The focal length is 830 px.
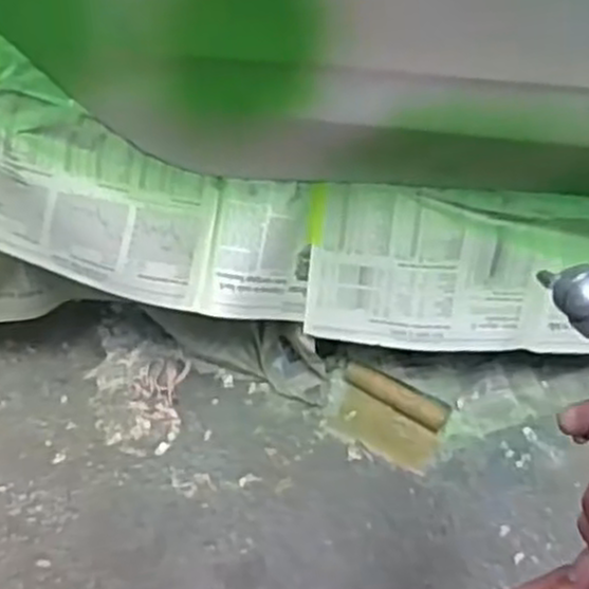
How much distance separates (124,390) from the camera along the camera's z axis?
107.2 centimetres

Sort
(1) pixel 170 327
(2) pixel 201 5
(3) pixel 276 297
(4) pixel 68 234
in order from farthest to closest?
(1) pixel 170 327 > (3) pixel 276 297 > (4) pixel 68 234 > (2) pixel 201 5

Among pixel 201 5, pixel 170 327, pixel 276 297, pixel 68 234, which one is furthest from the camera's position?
pixel 170 327

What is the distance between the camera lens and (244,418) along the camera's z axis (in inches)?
41.57

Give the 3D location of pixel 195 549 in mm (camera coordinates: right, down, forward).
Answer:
(-114, 291, 940)

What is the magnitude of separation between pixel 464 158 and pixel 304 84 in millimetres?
214

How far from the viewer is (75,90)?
2.635 ft

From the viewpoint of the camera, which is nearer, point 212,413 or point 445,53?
point 445,53

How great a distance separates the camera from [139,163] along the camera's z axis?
0.885 metres

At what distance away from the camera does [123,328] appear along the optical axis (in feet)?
3.728

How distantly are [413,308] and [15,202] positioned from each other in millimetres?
467

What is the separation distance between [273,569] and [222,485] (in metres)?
0.117

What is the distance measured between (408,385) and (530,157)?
1.080 ft

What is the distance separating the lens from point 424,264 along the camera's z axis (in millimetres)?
971

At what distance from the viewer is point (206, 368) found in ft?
3.583

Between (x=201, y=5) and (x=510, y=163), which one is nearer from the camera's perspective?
(x=201, y=5)

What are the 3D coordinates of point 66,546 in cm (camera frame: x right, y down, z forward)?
(-26.5, 29.3, 94.8)

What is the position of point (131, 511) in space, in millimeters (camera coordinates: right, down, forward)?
(-193, 258, 973)

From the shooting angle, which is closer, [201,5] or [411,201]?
[201,5]

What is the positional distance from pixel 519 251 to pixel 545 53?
0.268 m

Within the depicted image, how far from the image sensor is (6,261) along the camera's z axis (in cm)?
94.8

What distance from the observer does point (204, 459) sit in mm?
1014

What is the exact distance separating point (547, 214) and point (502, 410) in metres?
0.270
